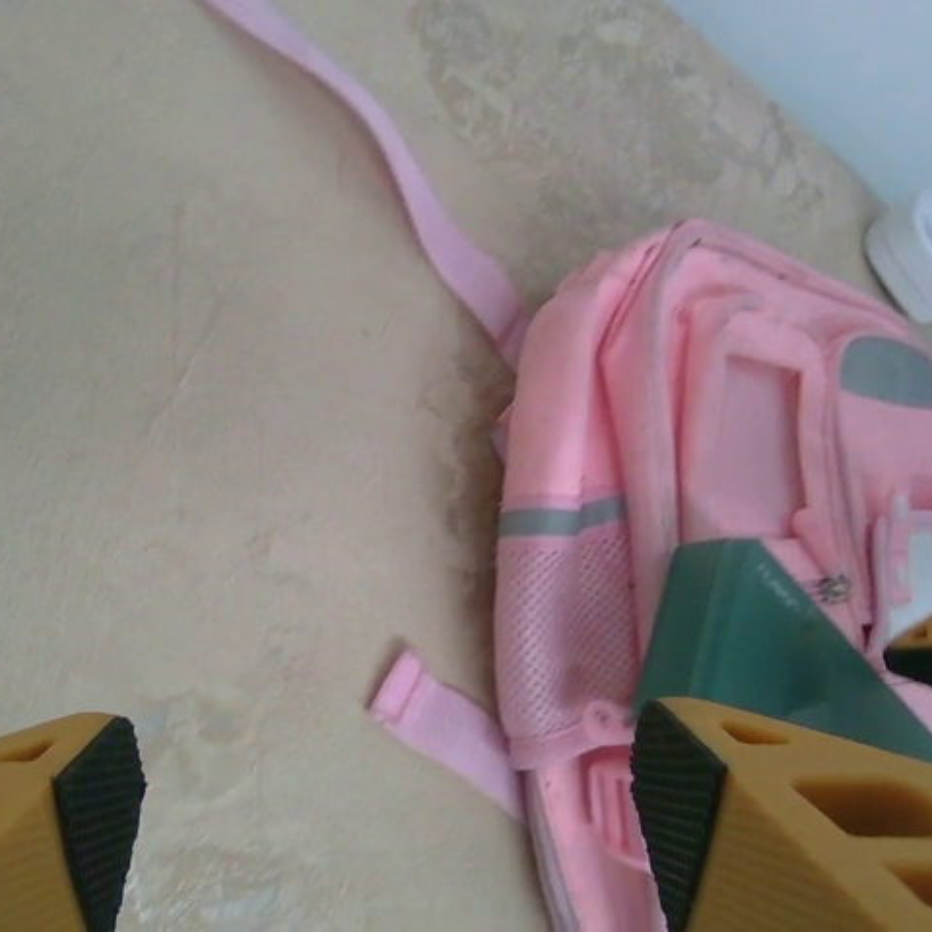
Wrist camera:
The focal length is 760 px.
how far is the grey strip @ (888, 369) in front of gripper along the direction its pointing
The gripper's remaining advance to be level with the grey strip @ (888, 369) is 29.9 cm.
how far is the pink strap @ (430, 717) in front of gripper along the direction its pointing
The gripper's remaining advance to be level with the pink strap @ (430, 717) is 13.2 cm.
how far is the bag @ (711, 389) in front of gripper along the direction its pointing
The gripper's remaining advance to be level with the bag @ (711, 389) is 19.7 cm.
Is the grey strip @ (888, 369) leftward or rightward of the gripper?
With the gripper as reference, the grey strip @ (888, 369) sits to the right.
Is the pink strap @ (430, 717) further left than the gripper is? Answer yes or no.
no
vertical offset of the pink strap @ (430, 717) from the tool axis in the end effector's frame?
The up/down move of the end effector in its own frame that lines it up with the pink strap @ (430, 717) is 12.8 cm down.
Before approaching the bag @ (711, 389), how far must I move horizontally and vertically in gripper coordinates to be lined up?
Aligning the claw with the bag @ (711, 389) in the gripper frame takes 12.4 cm right and 2.8 cm down.
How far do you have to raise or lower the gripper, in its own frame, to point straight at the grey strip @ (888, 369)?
In the tool frame, the vertical correction needed to align with the grey strip @ (888, 369) is 5.5 cm down.
